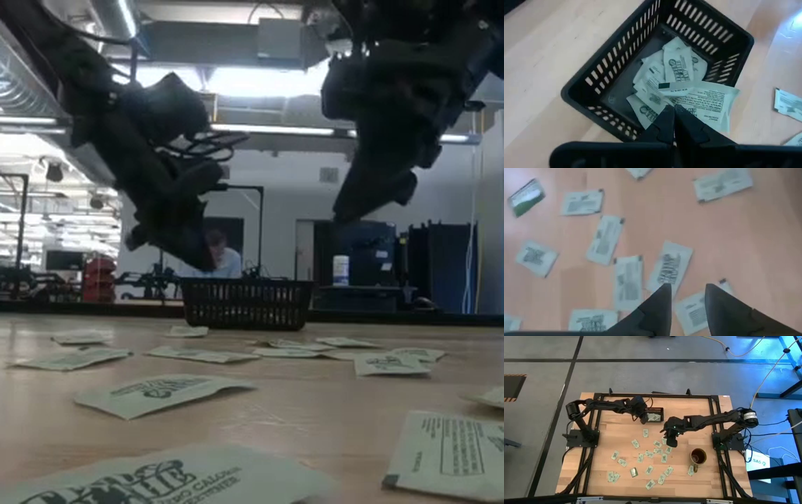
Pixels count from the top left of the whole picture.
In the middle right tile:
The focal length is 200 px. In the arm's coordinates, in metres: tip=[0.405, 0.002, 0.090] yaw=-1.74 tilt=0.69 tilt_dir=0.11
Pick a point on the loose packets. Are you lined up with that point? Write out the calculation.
Loose packets: at (671, 268)
Spot straight below the gripper: (700, 311)
Offset right in the picture ≈ -0.029 m
Offset up in the picture ≈ 0.046 m
Picture right, in the arm's axes = (cos(yaw), sin(yaw)) = (cos(-1.74), sin(-1.74)) = (-0.168, -0.986)
Picture up, in the arm's axes = (-sin(yaw), cos(yaw)) = (0.986, -0.168)
Move = offset right * picture right + offset up * picture up = -0.029 * (-0.168, -0.986) + 0.046 * (0.986, -0.168) = (0.050, 0.021) m
New position = tip + move = (0.405, 0.002) + (0.050, 0.021) = (0.455, 0.023) m
Distance to move = sqrt(0.050^2 + 0.021^2) = 0.054 m
Lined up (within 0.02 m)? 0.054 >= 0.02, so no
